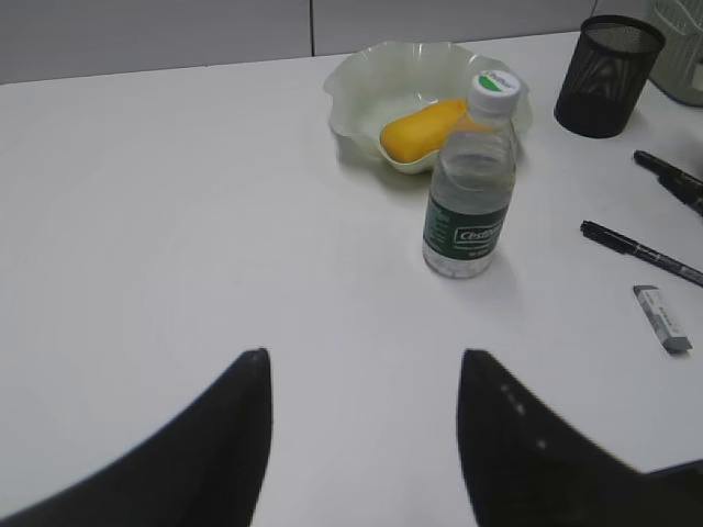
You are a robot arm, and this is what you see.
(1) The eraser at (662, 320): more than 8 inches from the lens or not? Reply YES or NO.
Solution: YES.
(2) The point at (90, 153) — depth (inches)? Answer in a sentence.
Solution: From where the picture was taken, the point at (90, 153) is about 21.9 inches away.
(3) Point to a bottle.
Solution: (470, 187)
(4) Based on this photo, what's the distance between the point at (196, 307) and the point at (37, 227) (inches)? Answer in a sentence.
Solution: Measured point to point, the point at (196, 307) and the point at (37, 227) are 7.0 inches apart.
